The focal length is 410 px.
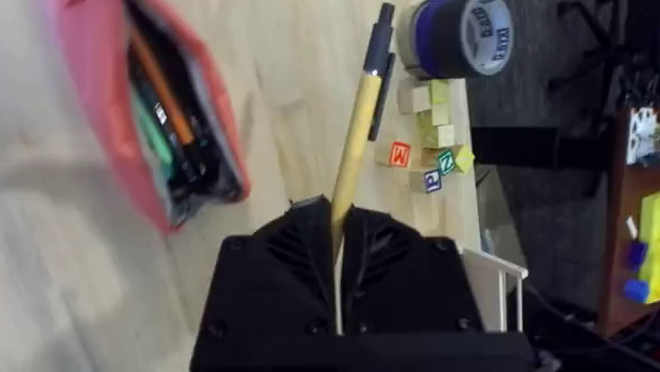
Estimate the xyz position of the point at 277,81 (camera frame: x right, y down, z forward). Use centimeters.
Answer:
(-5.6, -11.2, 44.0)

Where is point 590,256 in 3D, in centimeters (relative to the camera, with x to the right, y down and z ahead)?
(170.4, 46.3, 263.5)

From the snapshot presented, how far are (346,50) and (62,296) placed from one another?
0.38 meters

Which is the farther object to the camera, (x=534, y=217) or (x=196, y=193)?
(x=534, y=217)

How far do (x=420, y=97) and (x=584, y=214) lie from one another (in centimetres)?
252.1

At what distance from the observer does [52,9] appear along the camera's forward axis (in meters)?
0.31

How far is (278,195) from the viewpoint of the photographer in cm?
45.6

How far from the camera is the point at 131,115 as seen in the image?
11.70 inches

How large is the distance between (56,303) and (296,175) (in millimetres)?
254

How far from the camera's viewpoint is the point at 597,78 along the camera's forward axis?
239.0 cm

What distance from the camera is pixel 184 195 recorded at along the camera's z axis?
0.38 m

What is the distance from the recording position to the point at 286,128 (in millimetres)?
452

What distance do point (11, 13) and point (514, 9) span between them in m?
2.10

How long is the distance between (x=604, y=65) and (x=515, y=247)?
119.2 cm

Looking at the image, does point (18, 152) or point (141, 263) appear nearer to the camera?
point (18, 152)

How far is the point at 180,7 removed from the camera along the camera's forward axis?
0.38 metres

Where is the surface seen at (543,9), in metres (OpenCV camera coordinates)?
(1.085, -0.898, 2.048)

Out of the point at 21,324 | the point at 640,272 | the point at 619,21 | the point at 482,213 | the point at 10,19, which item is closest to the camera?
the point at 10,19

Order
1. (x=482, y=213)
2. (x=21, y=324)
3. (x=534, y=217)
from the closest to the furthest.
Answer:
(x=21, y=324)
(x=482, y=213)
(x=534, y=217)

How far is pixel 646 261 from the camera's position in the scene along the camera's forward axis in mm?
1217

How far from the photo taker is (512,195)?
6.887 feet

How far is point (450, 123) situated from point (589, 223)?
2504mm
